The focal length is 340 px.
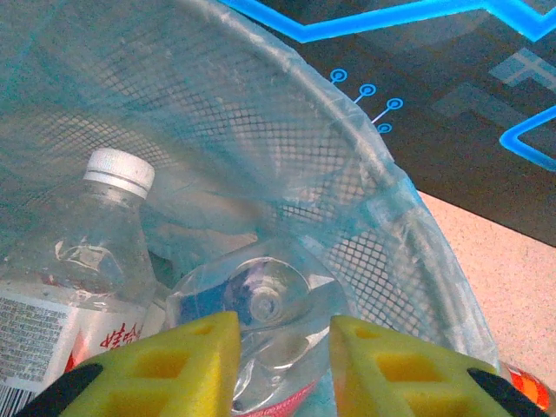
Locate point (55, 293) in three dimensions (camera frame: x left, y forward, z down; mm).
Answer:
(87, 130, 33)

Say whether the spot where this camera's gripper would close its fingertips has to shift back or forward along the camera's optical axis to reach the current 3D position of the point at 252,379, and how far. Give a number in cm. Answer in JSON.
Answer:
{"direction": "forward", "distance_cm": 2.3}

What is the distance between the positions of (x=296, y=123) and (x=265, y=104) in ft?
0.04

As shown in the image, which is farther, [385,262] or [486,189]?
[486,189]

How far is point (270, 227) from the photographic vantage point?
16.2 centimetres

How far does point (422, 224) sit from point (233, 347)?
69 millimetres

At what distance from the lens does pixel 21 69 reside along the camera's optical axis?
0.385 ft

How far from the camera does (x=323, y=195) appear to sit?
0.13 metres

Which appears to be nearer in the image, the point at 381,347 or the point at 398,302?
the point at 381,347

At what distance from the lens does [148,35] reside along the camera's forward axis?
0.354ft

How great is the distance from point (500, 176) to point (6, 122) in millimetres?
528

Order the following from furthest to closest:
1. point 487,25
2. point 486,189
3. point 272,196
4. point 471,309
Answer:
point 486,189 → point 487,25 → point 272,196 → point 471,309

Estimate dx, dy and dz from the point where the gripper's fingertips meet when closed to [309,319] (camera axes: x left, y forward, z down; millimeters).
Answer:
(-11, 37, 9)

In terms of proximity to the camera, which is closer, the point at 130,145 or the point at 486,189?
the point at 130,145

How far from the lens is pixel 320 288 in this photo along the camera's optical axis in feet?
0.45

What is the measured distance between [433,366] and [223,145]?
108 mm

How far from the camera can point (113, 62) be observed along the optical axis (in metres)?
0.12

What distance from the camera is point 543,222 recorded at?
55.2 cm

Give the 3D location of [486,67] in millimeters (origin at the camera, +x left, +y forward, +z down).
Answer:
(-194, 312, -131)

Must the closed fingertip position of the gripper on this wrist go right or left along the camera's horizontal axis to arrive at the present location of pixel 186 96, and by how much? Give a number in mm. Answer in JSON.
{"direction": "left", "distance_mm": 36}

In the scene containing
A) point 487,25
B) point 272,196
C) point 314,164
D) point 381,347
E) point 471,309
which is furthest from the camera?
point 487,25

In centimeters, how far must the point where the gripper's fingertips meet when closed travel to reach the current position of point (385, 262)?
4.5

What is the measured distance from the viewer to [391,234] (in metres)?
0.11

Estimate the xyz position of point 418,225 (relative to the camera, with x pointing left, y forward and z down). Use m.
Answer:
(-0.045, 0.109, 0.006)

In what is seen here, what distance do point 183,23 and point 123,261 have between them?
0.10m

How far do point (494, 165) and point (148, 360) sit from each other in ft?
1.62

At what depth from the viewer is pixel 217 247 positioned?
208mm
